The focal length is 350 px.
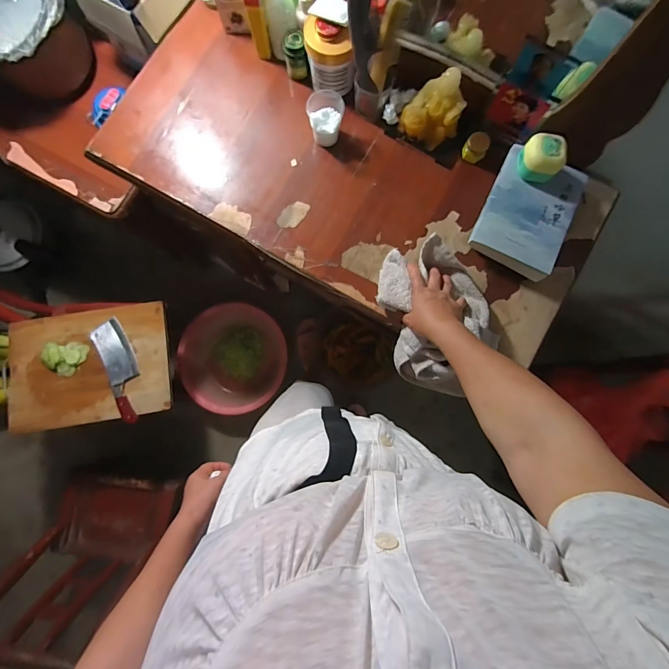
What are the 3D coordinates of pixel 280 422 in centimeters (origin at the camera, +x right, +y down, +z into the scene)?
(-9.2, 14.9, 59.2)

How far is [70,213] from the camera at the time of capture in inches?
47.73

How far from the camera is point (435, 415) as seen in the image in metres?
1.200

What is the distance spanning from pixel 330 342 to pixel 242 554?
1034 mm

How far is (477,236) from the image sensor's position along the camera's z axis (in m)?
0.589

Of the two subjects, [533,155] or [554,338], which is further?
[554,338]

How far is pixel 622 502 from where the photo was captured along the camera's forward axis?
0.756 ft

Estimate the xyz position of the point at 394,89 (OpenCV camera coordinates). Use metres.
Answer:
(0.107, -0.436, 0.622)

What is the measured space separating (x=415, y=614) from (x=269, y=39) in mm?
852

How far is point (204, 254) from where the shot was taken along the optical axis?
1225 mm

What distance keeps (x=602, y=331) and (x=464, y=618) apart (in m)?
1.228

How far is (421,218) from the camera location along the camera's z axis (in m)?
0.637

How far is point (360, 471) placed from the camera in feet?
1.106

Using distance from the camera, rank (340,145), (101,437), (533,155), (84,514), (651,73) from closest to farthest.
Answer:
(651,73) < (533,155) < (340,145) < (84,514) < (101,437)

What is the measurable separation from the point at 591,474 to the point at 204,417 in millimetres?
1224

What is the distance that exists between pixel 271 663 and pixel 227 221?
61.3 cm

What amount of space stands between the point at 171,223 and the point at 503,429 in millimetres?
1183

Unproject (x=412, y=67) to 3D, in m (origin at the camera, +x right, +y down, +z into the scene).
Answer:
(0.158, -0.540, 0.705)

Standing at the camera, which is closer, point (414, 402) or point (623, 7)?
point (623, 7)

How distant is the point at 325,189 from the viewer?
0.646 meters

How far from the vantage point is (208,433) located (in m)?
1.264

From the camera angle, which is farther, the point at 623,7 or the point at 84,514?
the point at 84,514

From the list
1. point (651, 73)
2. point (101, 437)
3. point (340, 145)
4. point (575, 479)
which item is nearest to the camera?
point (575, 479)
